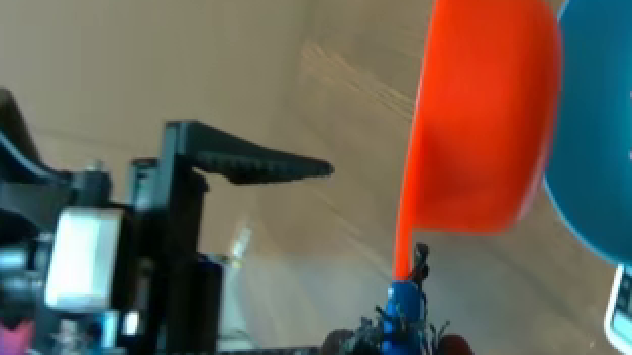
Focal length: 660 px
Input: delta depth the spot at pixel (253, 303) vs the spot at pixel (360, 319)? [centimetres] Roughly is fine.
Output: 31cm.
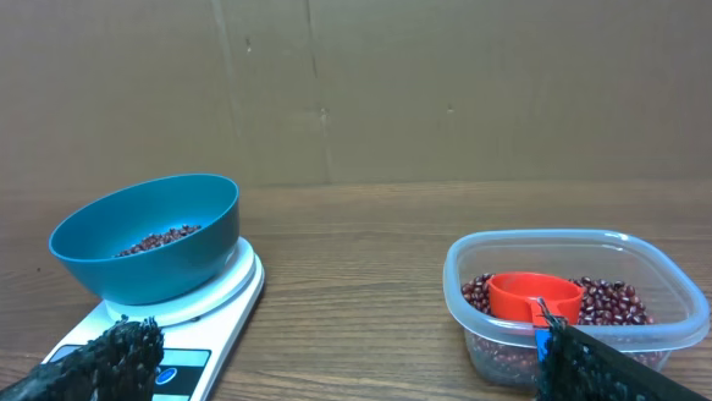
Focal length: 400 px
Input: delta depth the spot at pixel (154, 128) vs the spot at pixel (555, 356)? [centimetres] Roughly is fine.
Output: 57cm.
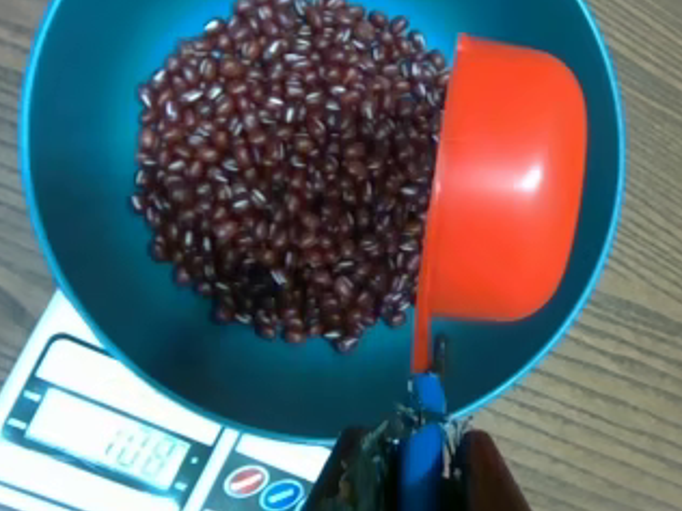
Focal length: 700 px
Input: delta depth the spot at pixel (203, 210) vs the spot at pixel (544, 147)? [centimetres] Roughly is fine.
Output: 11cm.
